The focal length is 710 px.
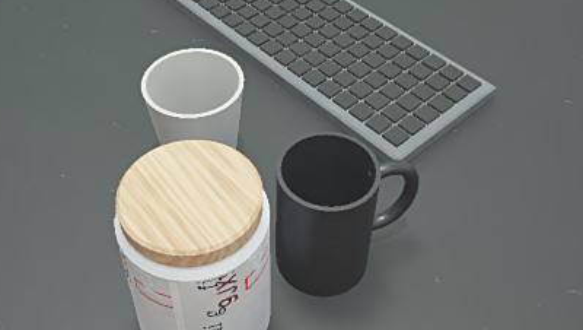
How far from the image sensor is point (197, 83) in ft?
1.810

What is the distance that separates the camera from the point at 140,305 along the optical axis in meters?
0.426

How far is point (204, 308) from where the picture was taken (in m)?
0.403

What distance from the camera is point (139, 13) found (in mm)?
716

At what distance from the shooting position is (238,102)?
0.507 metres

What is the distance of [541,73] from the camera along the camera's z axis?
2.177 feet

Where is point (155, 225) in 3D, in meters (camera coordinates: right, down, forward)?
(-0.073, 0.032, 0.379)

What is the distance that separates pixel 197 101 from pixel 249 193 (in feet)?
0.618

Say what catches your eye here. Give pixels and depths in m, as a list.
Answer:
- mug [331, 235]: 0.452 m
- cup [194, 92]: 0.557 m
- jar [196, 253]: 0.370 m
- keyboard [322, 45]: 0.659 m

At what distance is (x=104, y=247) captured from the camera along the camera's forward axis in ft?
1.732

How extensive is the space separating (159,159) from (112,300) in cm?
14.1

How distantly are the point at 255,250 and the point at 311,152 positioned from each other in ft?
0.364

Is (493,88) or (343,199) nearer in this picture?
(343,199)

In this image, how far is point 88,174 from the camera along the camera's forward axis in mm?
574

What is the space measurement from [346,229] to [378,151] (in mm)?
149

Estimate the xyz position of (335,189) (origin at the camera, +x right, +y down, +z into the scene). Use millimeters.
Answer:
(31, 17, 514)
